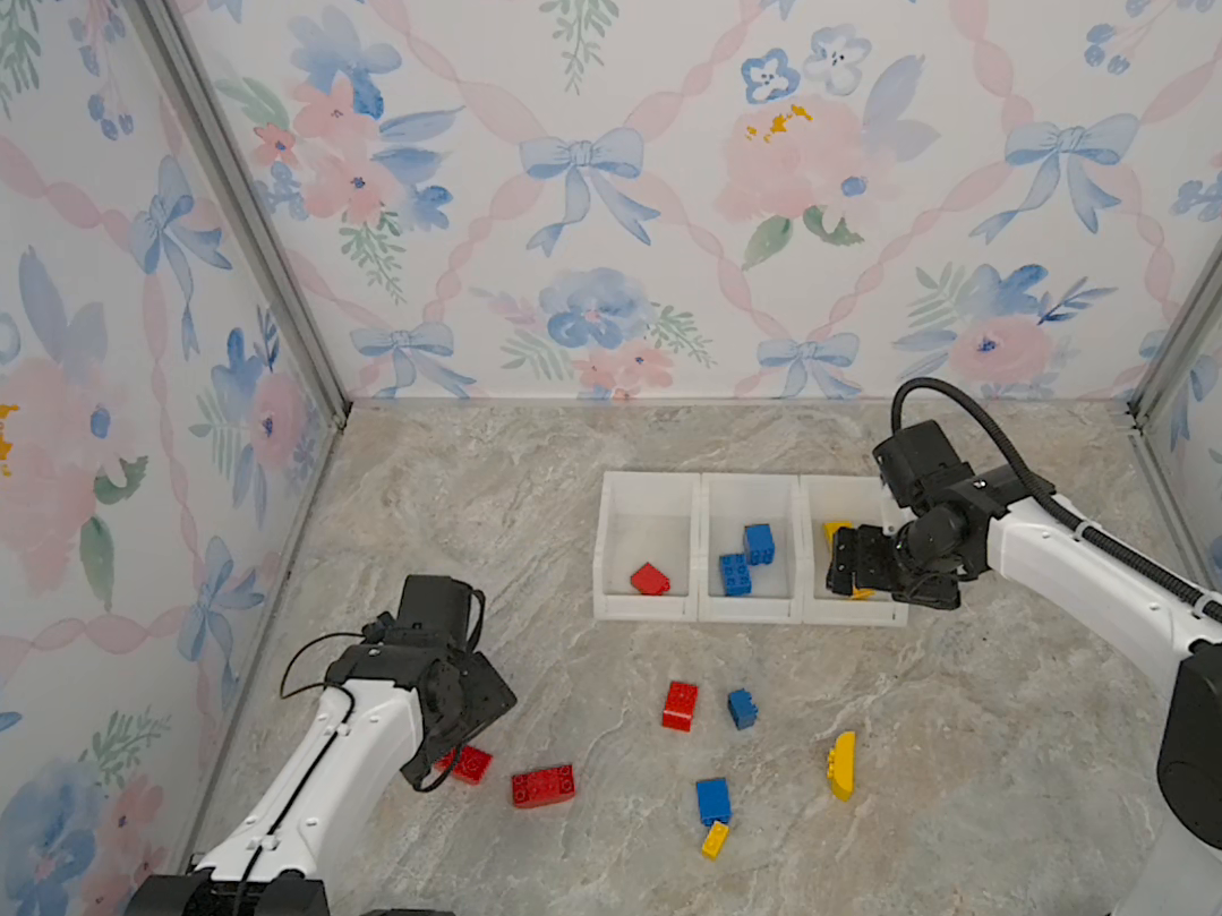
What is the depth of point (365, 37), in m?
0.875
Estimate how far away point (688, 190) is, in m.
1.017
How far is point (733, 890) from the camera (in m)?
0.821
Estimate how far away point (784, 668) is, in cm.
97.2
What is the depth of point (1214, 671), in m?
0.478
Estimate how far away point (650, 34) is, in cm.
88.1
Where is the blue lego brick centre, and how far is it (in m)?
(716, 798), 0.873 m
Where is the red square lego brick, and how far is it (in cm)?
(681, 696), 93.1 cm
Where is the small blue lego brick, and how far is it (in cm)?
(742, 707), 92.8 cm
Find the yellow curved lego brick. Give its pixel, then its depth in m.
(844, 756), 0.876 m
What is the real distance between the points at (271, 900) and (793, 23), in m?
0.878
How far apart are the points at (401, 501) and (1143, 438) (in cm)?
105.9
